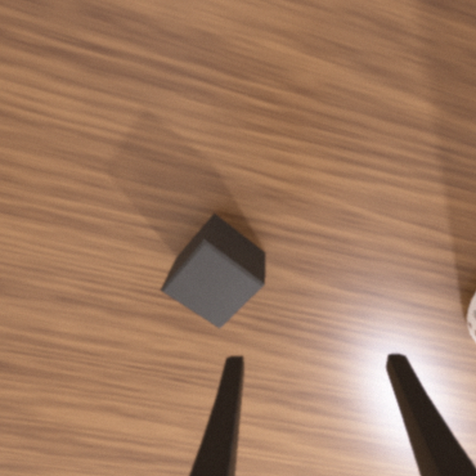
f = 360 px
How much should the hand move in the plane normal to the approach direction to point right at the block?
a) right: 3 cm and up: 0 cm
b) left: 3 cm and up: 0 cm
b
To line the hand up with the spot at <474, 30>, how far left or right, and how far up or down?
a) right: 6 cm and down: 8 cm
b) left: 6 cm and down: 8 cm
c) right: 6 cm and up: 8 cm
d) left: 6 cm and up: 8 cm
c
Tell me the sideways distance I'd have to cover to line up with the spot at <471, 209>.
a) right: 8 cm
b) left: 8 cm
a
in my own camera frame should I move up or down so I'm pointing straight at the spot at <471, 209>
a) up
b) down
a
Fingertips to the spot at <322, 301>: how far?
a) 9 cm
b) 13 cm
a
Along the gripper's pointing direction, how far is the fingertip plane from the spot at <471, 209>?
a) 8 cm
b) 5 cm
a
